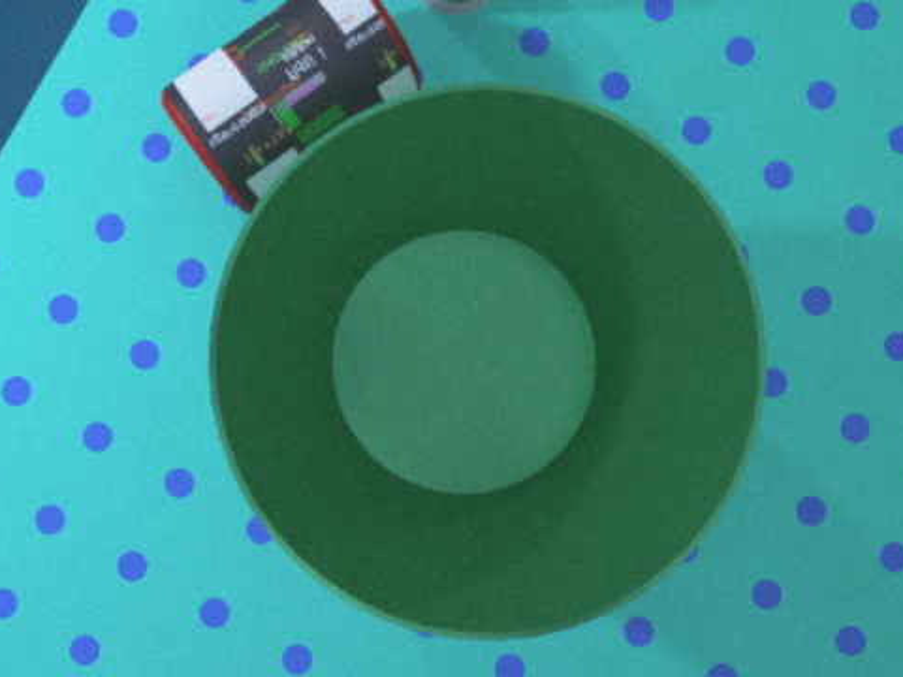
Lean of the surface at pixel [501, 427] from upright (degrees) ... 90 degrees
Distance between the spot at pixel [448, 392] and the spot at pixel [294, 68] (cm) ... 17.8 cm
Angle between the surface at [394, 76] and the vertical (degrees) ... 37 degrees
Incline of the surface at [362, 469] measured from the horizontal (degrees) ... 74 degrees
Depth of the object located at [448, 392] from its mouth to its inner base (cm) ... 13.7 cm
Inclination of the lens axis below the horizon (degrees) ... 87 degrees
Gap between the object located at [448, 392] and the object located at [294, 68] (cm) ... 3.8 cm
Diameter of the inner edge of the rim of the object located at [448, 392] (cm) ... 19.4 cm
